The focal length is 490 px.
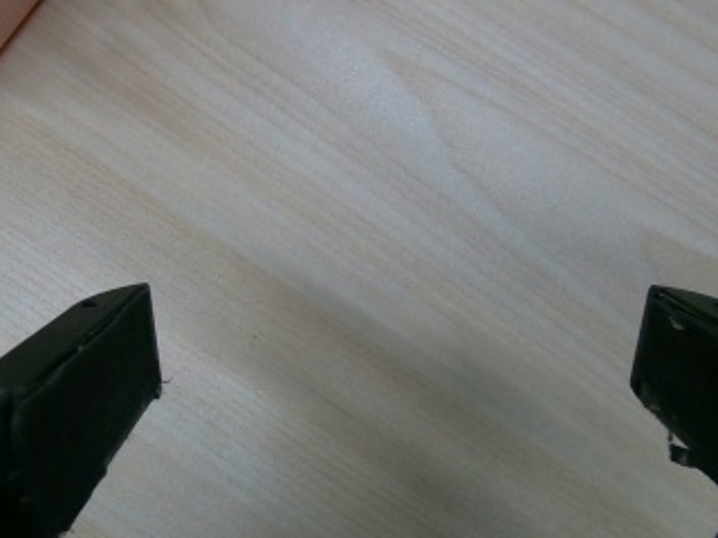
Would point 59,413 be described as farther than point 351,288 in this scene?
No

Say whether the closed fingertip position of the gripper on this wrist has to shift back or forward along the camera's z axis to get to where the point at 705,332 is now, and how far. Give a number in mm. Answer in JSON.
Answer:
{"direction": "back", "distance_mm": 40}

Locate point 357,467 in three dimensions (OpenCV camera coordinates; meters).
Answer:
(0.000, 0.053, 0.129)

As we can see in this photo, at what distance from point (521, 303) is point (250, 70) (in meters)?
0.10

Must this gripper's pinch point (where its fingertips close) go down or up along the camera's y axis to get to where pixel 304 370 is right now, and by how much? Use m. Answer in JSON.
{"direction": "down", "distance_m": 0.021}

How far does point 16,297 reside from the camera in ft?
0.42

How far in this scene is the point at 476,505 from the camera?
130 millimetres

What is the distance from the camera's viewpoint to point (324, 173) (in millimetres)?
134

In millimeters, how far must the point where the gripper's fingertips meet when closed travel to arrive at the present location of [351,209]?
32

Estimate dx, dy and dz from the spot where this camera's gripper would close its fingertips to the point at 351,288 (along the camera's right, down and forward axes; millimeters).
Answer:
(-9, -1, 20)

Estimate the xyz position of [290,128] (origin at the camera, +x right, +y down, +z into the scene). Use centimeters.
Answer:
(-1.9, -3.9, 13.4)

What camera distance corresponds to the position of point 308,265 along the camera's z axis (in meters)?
0.13

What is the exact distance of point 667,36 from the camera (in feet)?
0.46

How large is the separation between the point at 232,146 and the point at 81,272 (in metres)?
0.05

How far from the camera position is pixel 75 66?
0.438 feet

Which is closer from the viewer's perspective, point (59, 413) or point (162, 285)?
point (59, 413)

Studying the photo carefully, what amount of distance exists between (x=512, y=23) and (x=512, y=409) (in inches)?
4.22

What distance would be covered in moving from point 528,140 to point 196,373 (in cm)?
11.1

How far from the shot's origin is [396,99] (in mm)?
135

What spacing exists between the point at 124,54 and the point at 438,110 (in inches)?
3.50

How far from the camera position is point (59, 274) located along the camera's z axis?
0.13 meters

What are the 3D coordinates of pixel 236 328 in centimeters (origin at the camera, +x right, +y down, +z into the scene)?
(-3.3, 1.6, 13.1)

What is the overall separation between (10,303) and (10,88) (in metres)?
0.06

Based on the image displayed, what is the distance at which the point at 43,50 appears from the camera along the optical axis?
0.13 m

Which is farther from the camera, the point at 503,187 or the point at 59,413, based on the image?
the point at 503,187
